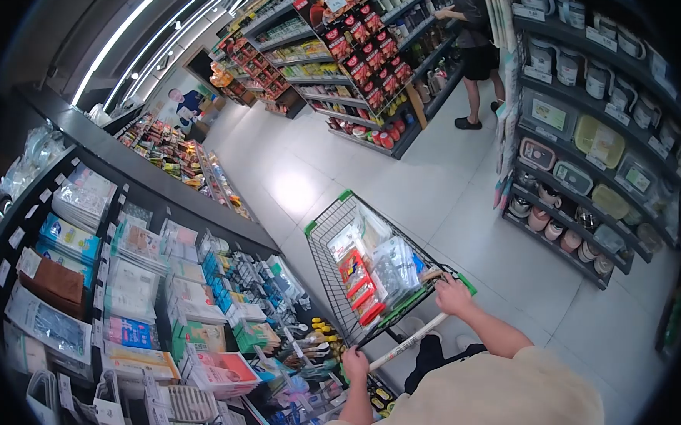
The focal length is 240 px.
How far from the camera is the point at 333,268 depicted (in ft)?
4.172

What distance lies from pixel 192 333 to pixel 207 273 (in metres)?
0.630

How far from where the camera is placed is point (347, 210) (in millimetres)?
1344

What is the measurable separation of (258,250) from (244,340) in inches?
43.24

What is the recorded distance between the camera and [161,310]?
34.09 inches

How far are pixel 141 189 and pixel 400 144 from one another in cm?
208.8

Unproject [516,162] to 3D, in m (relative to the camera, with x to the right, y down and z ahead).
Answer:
(0.861, -0.243, 0.905)

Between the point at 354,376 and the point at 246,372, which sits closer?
the point at 354,376

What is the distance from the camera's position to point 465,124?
182.4cm

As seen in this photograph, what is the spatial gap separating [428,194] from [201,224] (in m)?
1.866

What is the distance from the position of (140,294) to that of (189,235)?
30.61 inches

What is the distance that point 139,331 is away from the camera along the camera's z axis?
0.563 m

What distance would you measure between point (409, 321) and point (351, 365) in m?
0.913

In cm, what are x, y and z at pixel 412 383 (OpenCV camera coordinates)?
(25.9, 61.3, 65.7)

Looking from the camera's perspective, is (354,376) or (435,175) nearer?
(354,376)

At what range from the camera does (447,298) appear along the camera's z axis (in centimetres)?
58.8

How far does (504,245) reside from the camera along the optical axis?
1294 mm

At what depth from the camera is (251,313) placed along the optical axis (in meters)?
1.200

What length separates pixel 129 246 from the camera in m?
0.770

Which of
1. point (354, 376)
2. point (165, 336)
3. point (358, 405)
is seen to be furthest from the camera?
point (165, 336)

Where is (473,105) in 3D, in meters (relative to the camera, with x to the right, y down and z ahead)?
(1.096, -0.883, 1.583)

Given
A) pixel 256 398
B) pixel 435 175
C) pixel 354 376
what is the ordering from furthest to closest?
pixel 435 175, pixel 256 398, pixel 354 376

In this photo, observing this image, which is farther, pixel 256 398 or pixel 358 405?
pixel 256 398
